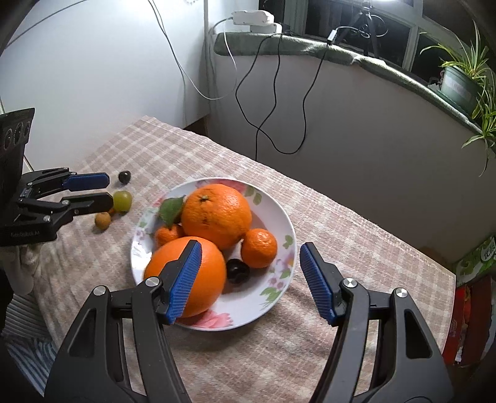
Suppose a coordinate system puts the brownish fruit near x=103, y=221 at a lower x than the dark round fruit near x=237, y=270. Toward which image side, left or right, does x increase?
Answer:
right
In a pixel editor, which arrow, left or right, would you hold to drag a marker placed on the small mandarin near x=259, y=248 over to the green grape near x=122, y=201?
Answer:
left
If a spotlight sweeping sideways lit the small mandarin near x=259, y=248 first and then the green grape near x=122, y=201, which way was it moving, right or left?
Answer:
left
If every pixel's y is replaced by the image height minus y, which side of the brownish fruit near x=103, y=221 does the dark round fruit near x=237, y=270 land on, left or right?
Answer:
right
